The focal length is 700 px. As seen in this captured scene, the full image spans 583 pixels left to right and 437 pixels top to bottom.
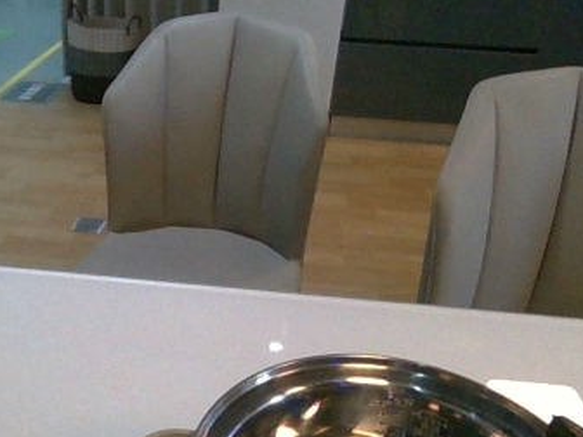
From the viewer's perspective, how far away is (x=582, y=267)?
1256 millimetres

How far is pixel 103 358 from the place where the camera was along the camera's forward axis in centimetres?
68.1

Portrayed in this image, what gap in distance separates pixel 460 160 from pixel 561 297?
325 millimetres

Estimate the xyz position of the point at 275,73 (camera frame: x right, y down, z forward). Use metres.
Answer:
(-0.037, -0.294, 1.463)

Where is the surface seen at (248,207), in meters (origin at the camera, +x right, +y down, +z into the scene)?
(-0.098, -0.024, 1.581)

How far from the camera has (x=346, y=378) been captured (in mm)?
460

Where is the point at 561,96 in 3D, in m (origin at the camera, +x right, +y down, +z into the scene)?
(0.421, -0.189, 1.191)

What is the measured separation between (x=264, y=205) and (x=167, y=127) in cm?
27.4

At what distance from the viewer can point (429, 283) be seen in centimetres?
119.7

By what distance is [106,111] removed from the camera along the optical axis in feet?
4.804

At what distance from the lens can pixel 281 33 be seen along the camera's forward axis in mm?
1455

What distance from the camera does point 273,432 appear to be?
1.421 feet

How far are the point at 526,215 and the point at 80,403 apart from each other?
2.785 feet

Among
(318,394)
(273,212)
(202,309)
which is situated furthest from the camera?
(273,212)

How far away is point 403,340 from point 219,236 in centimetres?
87.3

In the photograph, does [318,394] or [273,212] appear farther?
[273,212]

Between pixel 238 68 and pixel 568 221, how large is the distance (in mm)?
705

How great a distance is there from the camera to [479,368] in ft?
2.421

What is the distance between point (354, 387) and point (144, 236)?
45.69 inches

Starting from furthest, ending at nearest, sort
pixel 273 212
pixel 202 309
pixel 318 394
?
pixel 273 212 > pixel 202 309 > pixel 318 394

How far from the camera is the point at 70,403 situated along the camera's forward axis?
0.612 m
